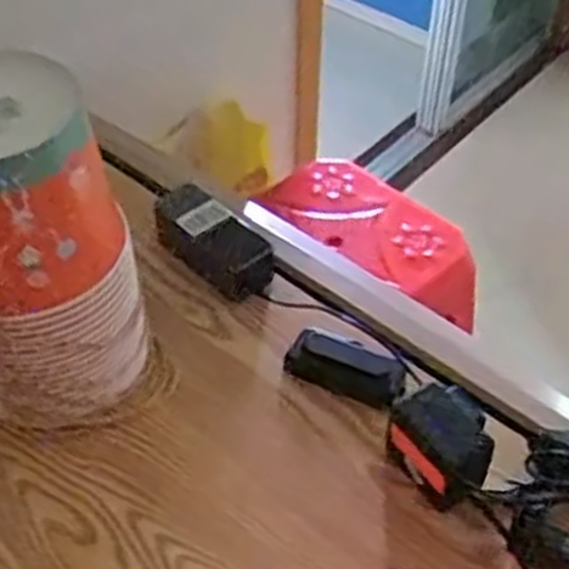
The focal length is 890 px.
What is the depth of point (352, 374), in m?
0.778
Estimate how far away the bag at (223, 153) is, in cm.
129.2
